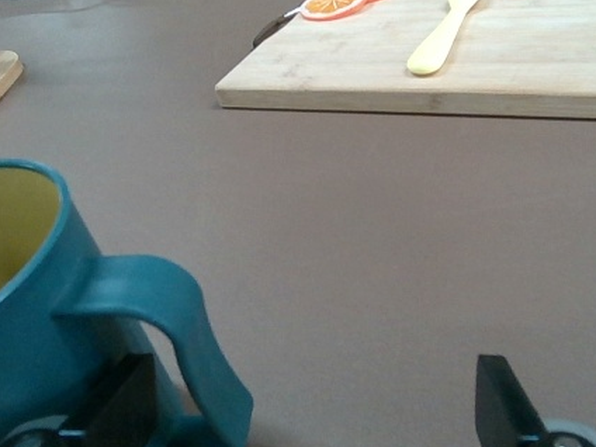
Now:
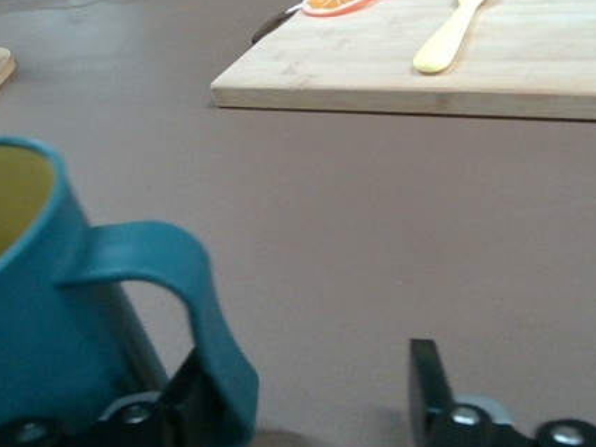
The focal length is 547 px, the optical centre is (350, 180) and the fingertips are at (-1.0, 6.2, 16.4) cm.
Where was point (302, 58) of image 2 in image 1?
[302, 61]
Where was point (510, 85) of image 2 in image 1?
[498, 85]
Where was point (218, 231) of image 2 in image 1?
[224, 225]
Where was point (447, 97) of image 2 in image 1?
[439, 98]
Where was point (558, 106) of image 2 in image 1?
[542, 105]
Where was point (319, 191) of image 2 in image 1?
[320, 187]
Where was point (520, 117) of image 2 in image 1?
[508, 116]
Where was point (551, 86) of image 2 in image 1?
[536, 87]
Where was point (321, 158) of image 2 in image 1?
[321, 155]
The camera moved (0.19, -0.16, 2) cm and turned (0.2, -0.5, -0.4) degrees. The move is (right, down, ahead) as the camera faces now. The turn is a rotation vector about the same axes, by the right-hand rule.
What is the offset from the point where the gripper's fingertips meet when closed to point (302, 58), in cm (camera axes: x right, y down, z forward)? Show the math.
Same point in image 1: (302, 61)
Lens distortion: small
Without the rotation = (302, 61) rotated by (-0.2, 0.5, 0.4) degrees = (308, 63)
Shift in x = 308 - 302 = 6 px, too small to triangulate
Estimated depth ~ 36.4 cm
Right of the camera = (x - centre x) * depth / focal length = (302 - 350) * 36.4 / 547 = -3.2 cm
Down from the camera = (y - centre y) * depth / focal length = (58 - 180) * 36.4 / 547 = -8.1 cm
From the fingertips = (right, down, depth) - fingertips = (-3.2, -8.1, 36.4) - (-1.0, 6.2, 16.4) = (-2.2, -14.3, 20.0) cm
If I closed now, would that point be between the fingertips? no
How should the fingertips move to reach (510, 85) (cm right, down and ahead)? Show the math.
Same point in image 1: (498, 85)
Lens distortion: small
Without the rotation = (498, 85) rotated by (-0.2, 0.5, 0.4) degrees = (504, 88)
Shift in x = 504 - 510 = -6 px, too small to triangulate
Estimated depth ~ 28.9 cm
Right of the camera = (x - centre x) * depth / focal length = (510 - 350) * 28.9 / 547 = 8.5 cm
Down from the camera = (y - centre y) * depth / focal length = (85 - 180) * 28.9 / 547 = -5.0 cm
From the fingertips = (right, down, depth) - fingertips = (8.5, -5.0, 28.9) - (-1.0, 6.2, 16.4) = (9.5, -11.2, 12.5) cm
If I closed now, would that point be between the fingertips? no
